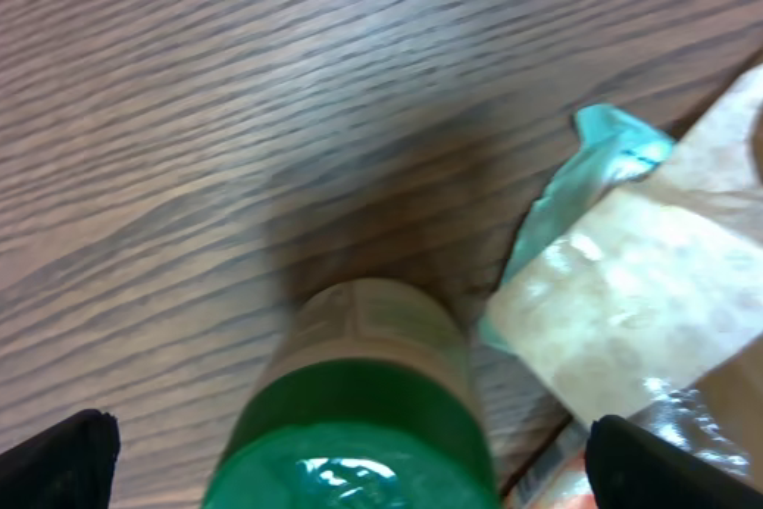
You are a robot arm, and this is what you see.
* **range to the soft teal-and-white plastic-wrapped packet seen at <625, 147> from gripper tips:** 113 mm
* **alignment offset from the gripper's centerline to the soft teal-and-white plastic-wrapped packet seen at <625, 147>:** 77 mm to the right; 44 mm up
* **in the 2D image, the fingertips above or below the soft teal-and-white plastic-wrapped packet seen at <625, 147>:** below
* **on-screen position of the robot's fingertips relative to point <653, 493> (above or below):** above
